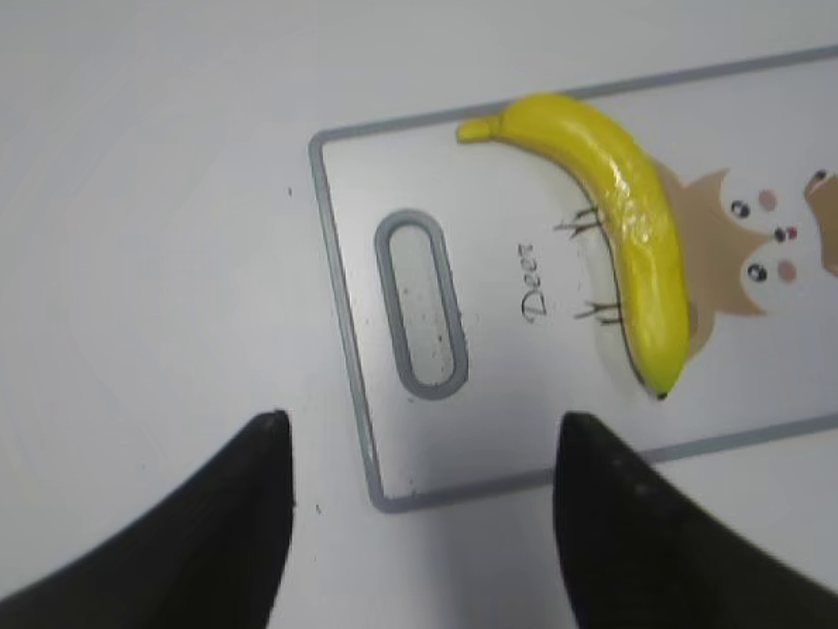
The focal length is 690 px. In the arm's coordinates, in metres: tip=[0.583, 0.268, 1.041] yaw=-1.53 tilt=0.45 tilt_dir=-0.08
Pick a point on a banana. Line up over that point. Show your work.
Banana: pixel (556, 126)
Spot straight below the gripper: (388, 380)
Gap right in the picture ≈ 0.088 m
Gap up in the picture ≈ 0.139 m
Picture right, in the arm's axes = (cos(yaw), sin(yaw)) = (cos(-1.53), sin(-1.53)) = (0.041, -0.999)
Picture up, in the arm's axes = (-sin(yaw), cos(yaw)) = (0.999, 0.041)
Move = gap right · picture right + gap up · picture up = 0.088 · (0.041, -0.999) + 0.139 · (0.999, 0.041) = (0.142, -0.082) m
New position = tip + move = (0.583, 0.268) + (0.142, -0.082) = (0.725, 0.186) m
Length of the move = √(0.142² + (-0.082)²) = 0.164 m
Already lined up (within 0.02 m)? 0.164 ≥ 0.02, so no
